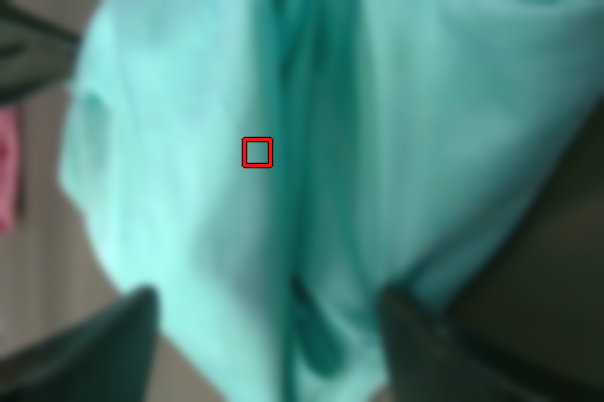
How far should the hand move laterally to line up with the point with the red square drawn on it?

Left 0.3cm.

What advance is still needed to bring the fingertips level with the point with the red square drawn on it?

2.8cm.

